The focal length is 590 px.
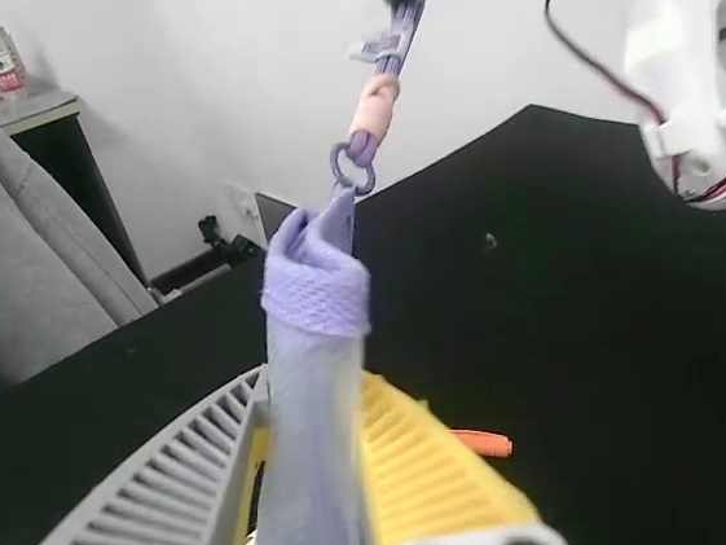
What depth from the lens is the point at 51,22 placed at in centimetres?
170.2

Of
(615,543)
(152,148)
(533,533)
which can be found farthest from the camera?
(152,148)

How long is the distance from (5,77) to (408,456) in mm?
1956

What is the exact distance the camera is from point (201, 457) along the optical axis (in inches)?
4.51

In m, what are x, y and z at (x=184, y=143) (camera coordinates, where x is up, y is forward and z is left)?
(0.430, 1.943, 0.594)

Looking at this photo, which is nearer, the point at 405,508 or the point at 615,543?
the point at 405,508

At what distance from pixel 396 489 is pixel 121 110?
197.9 centimetres

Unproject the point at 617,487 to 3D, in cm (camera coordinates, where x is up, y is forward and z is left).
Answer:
(-12.5, 34.9, -14.8)

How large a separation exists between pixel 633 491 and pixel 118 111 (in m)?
1.88

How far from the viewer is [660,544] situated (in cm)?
31.4

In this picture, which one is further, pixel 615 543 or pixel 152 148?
pixel 152 148

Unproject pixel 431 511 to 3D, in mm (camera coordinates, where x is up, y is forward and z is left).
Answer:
(-42, 104, -12)

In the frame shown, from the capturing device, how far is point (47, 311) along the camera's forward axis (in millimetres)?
565

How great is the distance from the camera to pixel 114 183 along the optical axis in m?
1.90

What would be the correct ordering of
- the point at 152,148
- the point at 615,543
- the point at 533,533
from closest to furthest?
1. the point at 533,533
2. the point at 615,543
3. the point at 152,148

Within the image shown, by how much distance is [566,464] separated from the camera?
0.37 m

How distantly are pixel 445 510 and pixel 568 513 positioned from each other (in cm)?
27.4

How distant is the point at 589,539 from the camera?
324 mm

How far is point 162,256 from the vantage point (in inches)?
81.05

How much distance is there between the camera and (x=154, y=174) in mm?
1950

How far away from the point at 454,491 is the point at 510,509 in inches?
0.41

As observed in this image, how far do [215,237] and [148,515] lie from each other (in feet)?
6.86

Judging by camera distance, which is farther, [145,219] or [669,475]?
[145,219]
